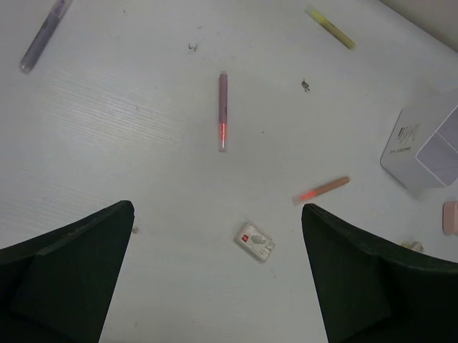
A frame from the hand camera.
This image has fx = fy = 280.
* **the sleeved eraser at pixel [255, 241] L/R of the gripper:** right
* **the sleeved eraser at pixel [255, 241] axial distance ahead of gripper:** 9.6 cm
